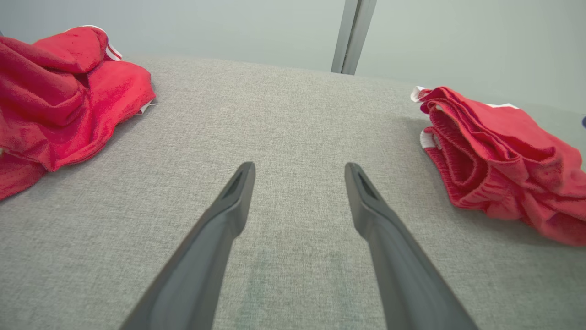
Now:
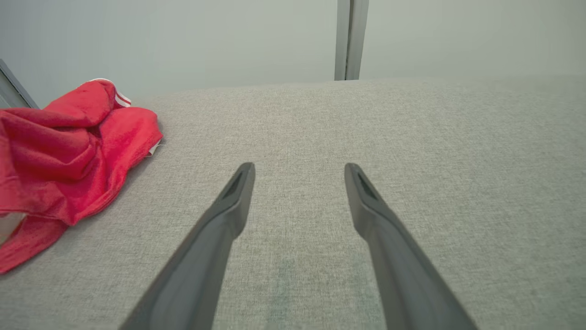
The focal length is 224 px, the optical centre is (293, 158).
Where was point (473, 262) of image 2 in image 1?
[441, 252]
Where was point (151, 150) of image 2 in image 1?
[142, 108]
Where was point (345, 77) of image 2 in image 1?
[341, 72]
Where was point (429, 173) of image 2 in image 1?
[413, 169]
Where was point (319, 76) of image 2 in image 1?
[317, 67]
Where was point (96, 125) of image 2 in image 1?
[85, 73]
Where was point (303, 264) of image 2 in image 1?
[289, 236]
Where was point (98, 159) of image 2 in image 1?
[85, 108]
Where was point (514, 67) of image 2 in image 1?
[498, 90]
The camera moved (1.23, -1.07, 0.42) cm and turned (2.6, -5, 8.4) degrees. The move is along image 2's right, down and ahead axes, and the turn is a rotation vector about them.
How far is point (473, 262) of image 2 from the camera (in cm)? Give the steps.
In image 1: (441, 252)
Lens distortion: too large to triangulate
Depth ≈ 14.3 cm
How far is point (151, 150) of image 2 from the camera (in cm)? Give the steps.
In image 1: (142, 108)
Lens distortion: small
Corrected for the turn = (142, 108) rotated by (-2.6, 5, -8.4) degrees = (165, 141)
Parallax in x = 165 − 151 = 14 px
Pixels from centre = 165 − 293 = -128 px
Depth = (focal length × move right − pixels from centre × move ahead) / parallax = (224 × 1.23 − (-128) × 0.42) / 14 = (275.52 − (-53.76)) / 14 = 329.28 / 14 = 23.5 cm
